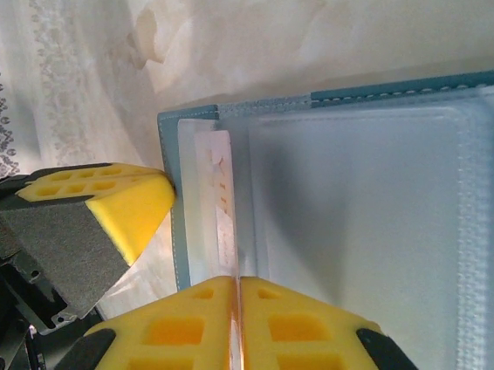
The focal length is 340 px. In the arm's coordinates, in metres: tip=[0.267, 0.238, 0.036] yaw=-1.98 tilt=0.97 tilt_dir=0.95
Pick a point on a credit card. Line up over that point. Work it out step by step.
Credit card: pixel (222, 195)
Going straight down, the gripper lands at: (300, 265)
Offset right in the picture ≈ -0.032 m
Offset up in the picture ≈ 0.014 m
Picture right, in the arm's axes = (cos(yaw), sin(yaw)) = (cos(-1.98), sin(-1.98)) = (-0.398, -0.917)
Picture up, in the arm's axes = (-sin(yaw), cos(yaw)) = (0.917, -0.398)
Move = offset right · picture right + offset up · picture up = -0.032 · (-0.398, -0.917) + 0.014 · (0.917, -0.398) = (0.026, 0.024) m
Target = tip + move = (0.267, 0.238) + (0.026, 0.024) = (0.293, 0.262) m
Length of the move = √(0.026² + 0.024²) = 0.035 m
Lined up already (within 0.02 m)? 0.035 ≥ 0.02, so no
